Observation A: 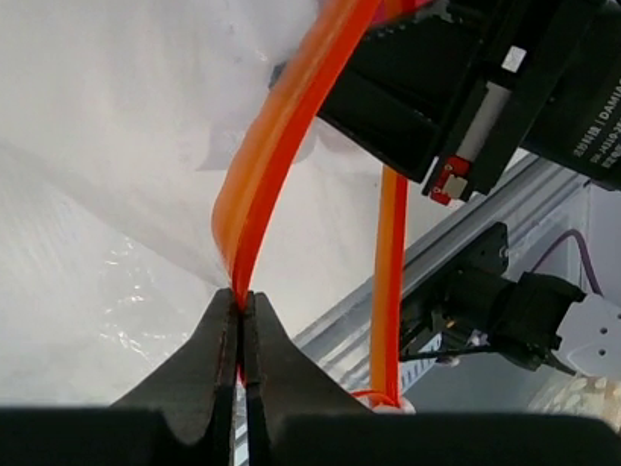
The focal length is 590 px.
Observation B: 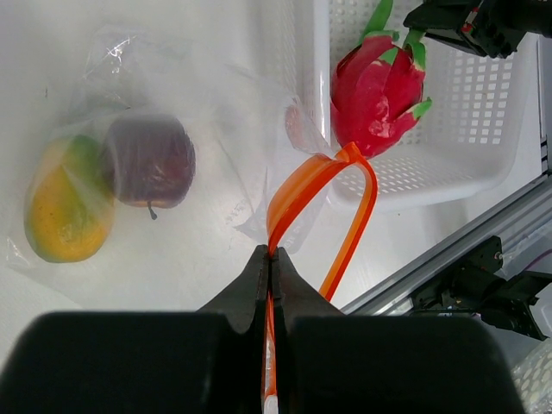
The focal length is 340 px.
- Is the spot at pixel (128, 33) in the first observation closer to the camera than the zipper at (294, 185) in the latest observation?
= nope
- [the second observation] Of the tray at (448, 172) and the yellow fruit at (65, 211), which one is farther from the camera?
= tray
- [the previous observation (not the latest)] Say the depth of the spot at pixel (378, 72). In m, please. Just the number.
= 0.23
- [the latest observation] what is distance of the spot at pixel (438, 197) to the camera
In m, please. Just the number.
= 0.36
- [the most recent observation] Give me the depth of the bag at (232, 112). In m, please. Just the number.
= 0.35
